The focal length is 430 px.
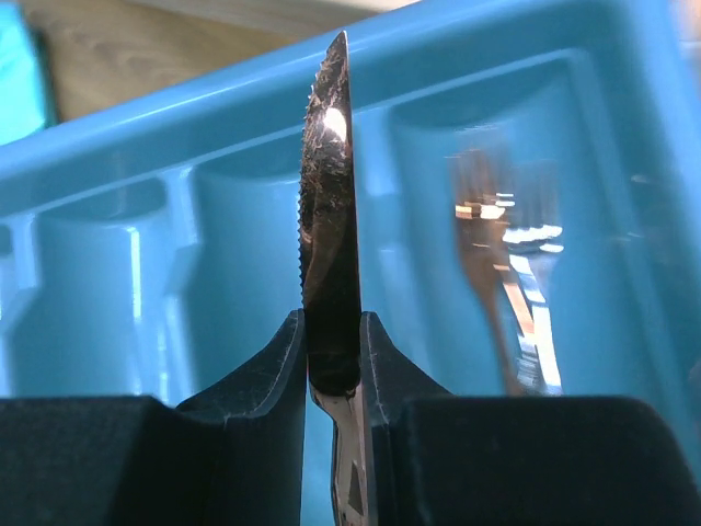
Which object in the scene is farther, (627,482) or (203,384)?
(203,384)

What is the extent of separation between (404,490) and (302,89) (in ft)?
0.72

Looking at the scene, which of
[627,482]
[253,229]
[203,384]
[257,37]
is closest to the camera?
[627,482]

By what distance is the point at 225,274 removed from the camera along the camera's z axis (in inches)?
10.44

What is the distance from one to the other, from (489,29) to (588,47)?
0.05m

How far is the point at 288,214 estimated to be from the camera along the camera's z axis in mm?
282

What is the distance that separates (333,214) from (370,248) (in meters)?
0.09

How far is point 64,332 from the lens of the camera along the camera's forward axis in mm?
285

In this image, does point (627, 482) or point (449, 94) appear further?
point (449, 94)

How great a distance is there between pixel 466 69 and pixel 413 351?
0.15 metres

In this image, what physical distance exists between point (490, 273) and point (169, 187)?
0.659 ft

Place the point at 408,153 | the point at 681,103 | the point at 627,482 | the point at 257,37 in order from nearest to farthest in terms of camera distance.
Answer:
1. the point at 627,482
2. the point at 681,103
3. the point at 408,153
4. the point at 257,37

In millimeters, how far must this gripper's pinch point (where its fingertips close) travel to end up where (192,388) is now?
116

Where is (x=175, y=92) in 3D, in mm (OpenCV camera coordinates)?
(-92, -89, 220)

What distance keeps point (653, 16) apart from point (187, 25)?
1.003 ft

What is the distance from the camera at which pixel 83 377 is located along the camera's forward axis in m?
0.29

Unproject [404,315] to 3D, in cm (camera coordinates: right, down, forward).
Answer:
(2.4, 2.4, 20.5)

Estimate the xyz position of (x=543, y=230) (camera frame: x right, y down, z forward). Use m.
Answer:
(0.108, -0.020, 0.242)

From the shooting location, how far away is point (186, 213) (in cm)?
26.0

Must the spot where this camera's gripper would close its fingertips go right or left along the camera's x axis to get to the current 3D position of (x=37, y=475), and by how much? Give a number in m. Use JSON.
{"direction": "left", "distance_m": 0.017}

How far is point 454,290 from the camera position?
256mm

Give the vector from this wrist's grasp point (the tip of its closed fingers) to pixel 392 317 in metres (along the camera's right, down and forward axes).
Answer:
(0.025, 0.005, 0.057)

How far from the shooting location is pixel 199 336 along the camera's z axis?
23.4 cm

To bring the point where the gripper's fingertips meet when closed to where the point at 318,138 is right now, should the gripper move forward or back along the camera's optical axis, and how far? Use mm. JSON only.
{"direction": "back", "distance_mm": 20}

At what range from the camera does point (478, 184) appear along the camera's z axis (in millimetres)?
258

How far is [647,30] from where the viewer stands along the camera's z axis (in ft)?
0.57
